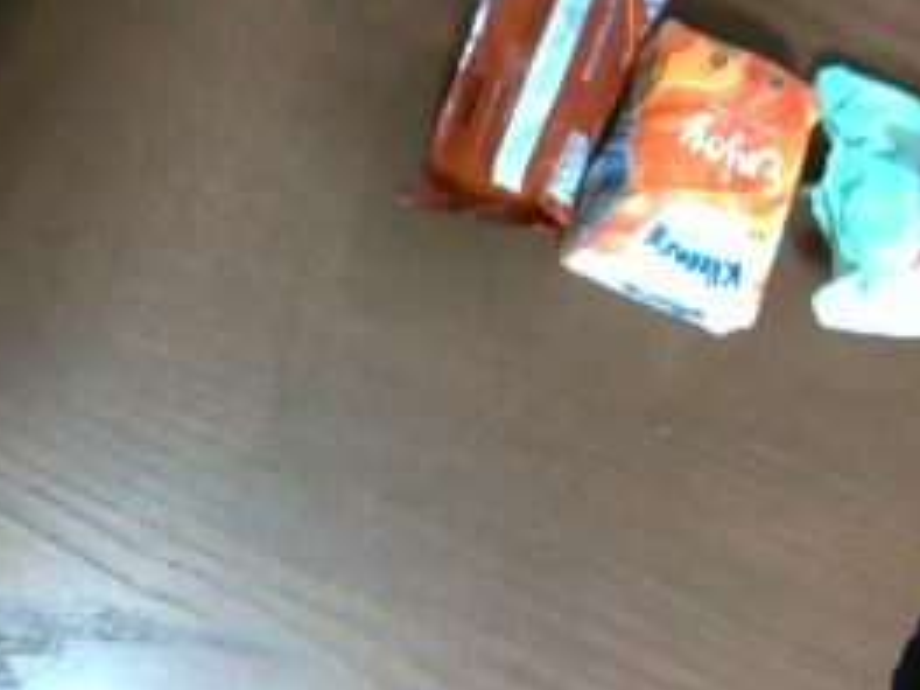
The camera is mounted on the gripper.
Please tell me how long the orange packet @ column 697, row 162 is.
0.073 meters
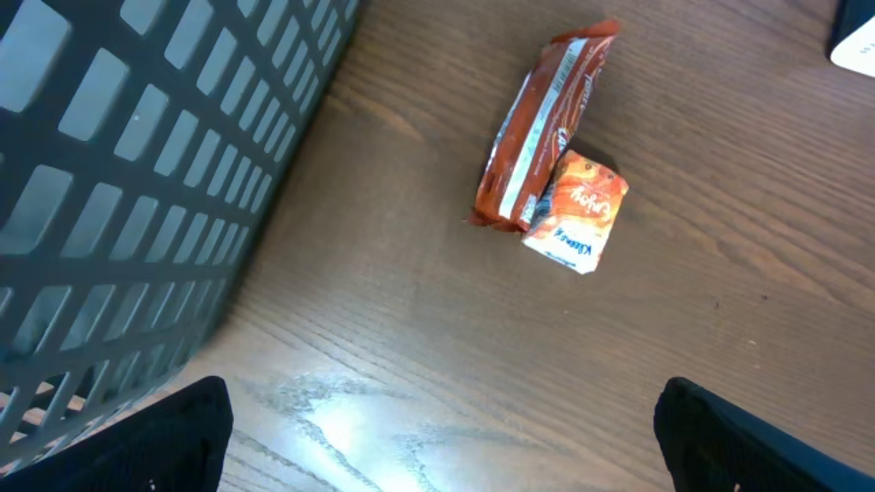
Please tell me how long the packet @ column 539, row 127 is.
0.162 meters
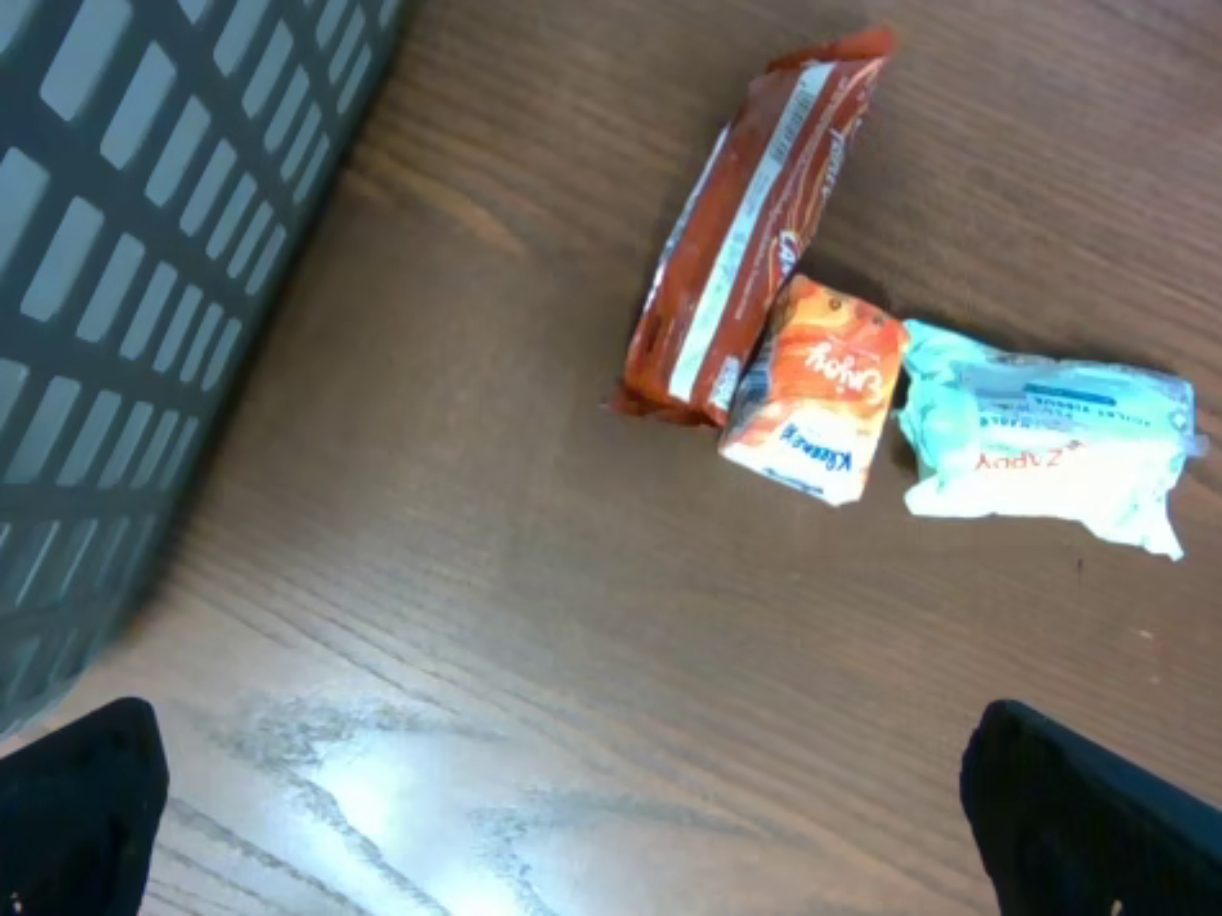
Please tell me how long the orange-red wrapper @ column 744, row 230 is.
0.160 meters
